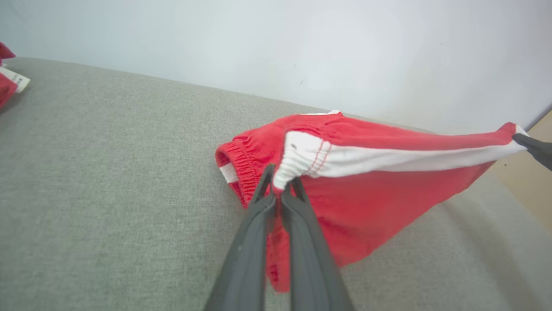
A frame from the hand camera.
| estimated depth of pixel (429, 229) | 26.0 cm. |
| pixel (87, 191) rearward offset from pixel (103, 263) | 2.7 cm. |
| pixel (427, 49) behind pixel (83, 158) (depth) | 40.5 cm. |
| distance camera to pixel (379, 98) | 65.3 cm. |
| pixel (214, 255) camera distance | 15.7 cm. |
